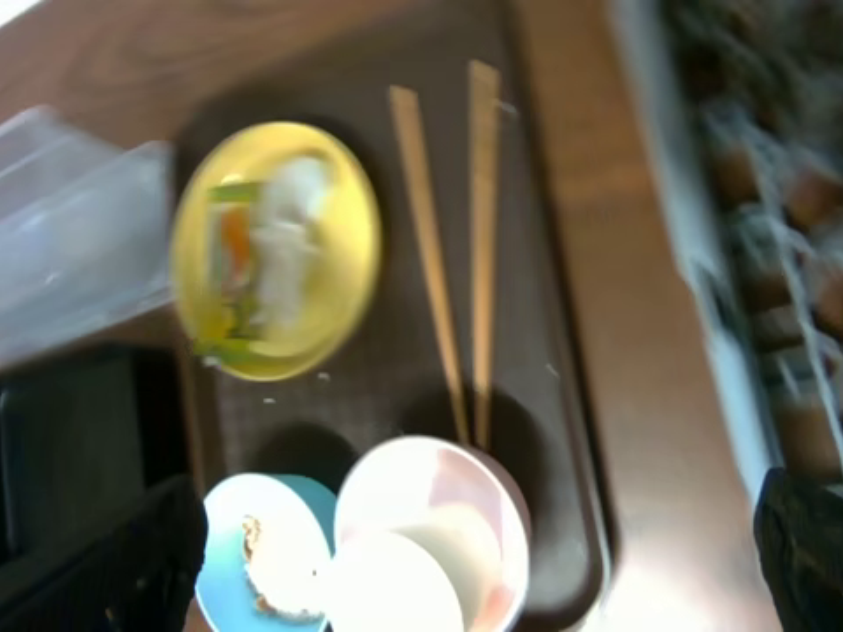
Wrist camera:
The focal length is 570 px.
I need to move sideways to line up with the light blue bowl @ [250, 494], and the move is 155 mm left.
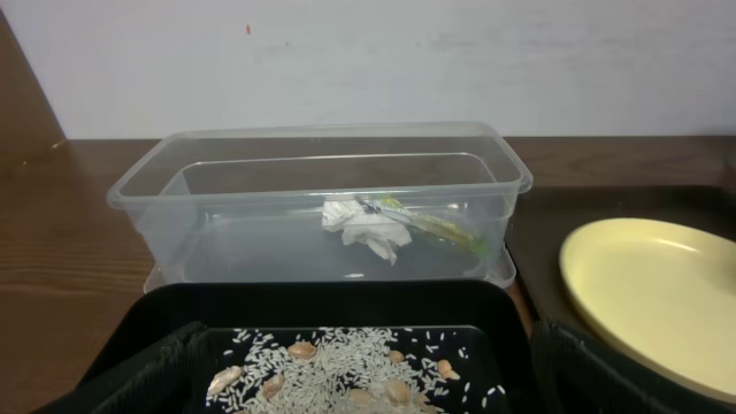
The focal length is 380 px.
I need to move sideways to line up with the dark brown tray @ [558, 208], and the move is 210 mm right.
